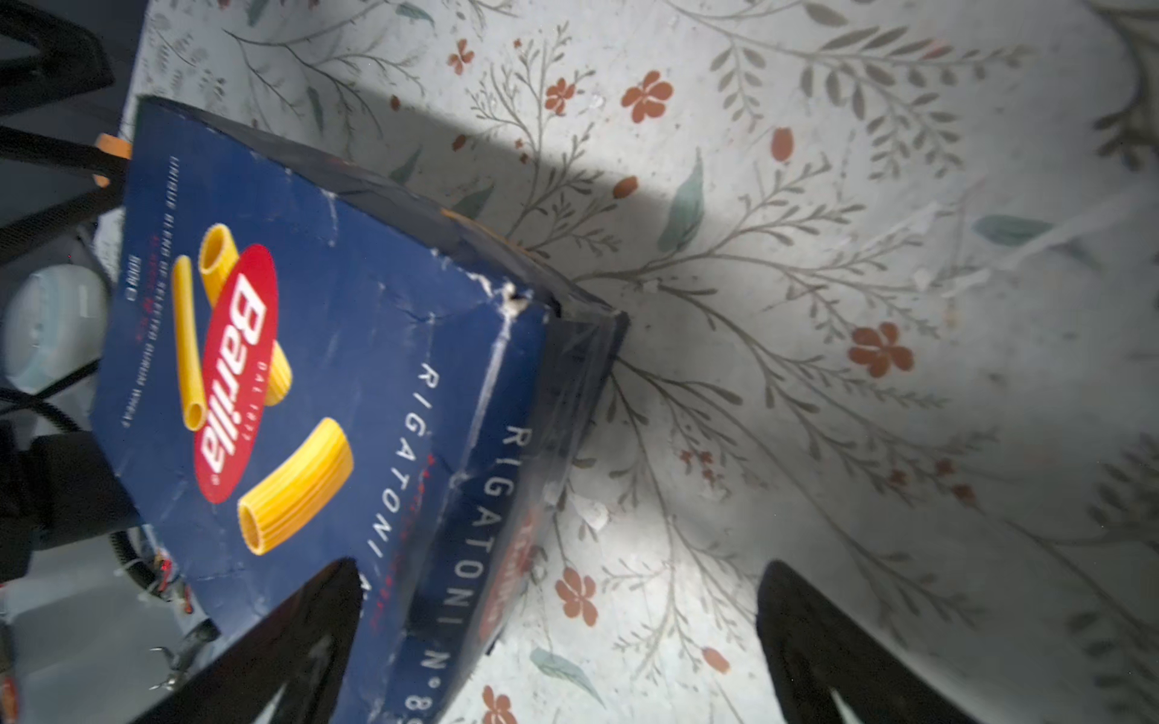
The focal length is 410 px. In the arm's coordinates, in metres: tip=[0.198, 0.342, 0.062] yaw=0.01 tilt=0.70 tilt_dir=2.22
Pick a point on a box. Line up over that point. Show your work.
Box: pixel (376, 420)
Where the gripper would land: (631, 523)
Gap right in the picture ≈ -0.040 m
Gap up in the picture ≈ 0.036 m
Picture right, in the arm's axes = (cos(yaw), sin(yaw)) = (cos(0.01), sin(0.01)) = (1.000, 0.010)
Picture up, in the arm's axes = (-sin(yaw), cos(yaw)) = (-0.010, 1.000)
Move = gap right * picture right + gap up * picture up = -0.040 * (1.000, 0.010) + 0.036 * (-0.010, 1.000) = (-0.040, 0.036) m
Goal = tip + move = (0.198, 0.342) + (-0.040, 0.036) = (0.158, 0.378) m
Length of the move = sqrt((-0.040)^2 + 0.036^2) = 0.054 m
Lined up already (within 0.02 m)? 0.054 >= 0.02, so no
